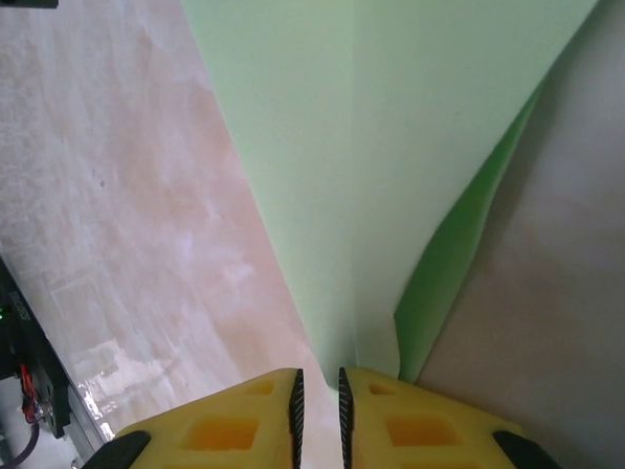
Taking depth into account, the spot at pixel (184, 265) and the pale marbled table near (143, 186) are 35 mm apart.
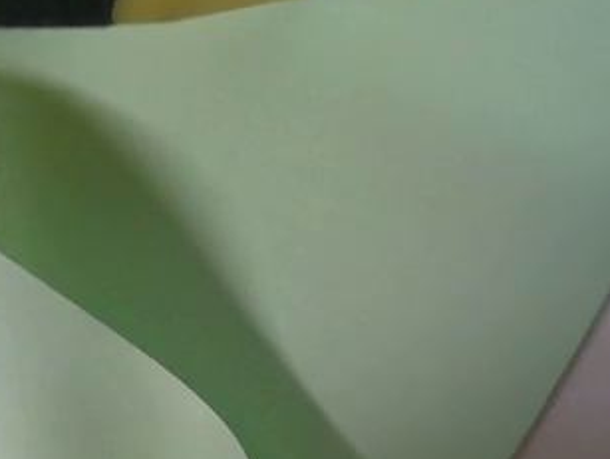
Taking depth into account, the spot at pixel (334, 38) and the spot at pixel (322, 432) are 48 mm apart.
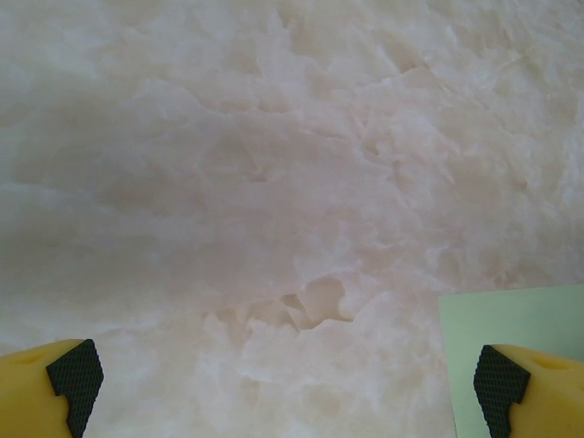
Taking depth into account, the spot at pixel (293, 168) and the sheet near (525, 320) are 212 mm apart.
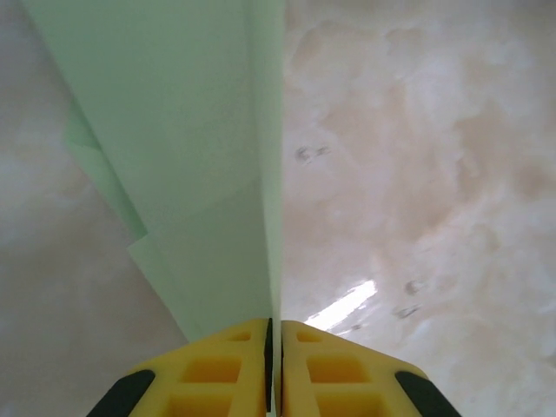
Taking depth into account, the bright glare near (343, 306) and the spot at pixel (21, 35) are 143 mm apart.
